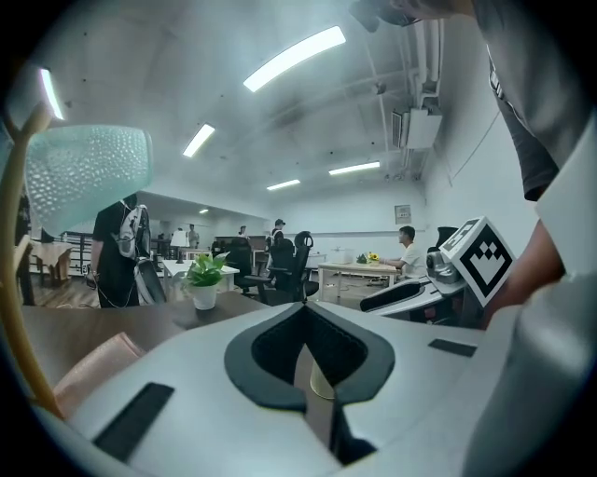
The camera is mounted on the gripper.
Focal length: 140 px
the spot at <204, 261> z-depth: 0.47 m
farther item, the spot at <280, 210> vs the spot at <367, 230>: The spot at <280, 210>
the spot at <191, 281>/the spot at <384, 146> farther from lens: The spot at <384, 146>
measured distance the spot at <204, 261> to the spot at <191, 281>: 0.09 m
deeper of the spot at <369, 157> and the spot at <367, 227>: The spot at <367, 227>
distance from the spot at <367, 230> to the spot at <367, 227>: 0.09 m
